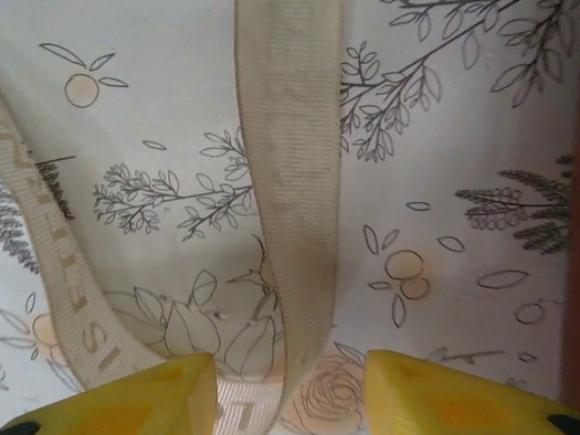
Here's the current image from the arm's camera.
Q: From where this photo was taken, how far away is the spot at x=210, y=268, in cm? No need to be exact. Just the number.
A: 11
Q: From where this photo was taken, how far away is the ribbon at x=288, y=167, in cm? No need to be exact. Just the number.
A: 10
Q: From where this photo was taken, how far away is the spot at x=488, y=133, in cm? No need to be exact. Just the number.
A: 9
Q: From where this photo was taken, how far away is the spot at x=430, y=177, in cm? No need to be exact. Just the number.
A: 10
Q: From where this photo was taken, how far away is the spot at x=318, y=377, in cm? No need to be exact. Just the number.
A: 11
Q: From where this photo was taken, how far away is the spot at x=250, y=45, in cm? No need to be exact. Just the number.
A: 9
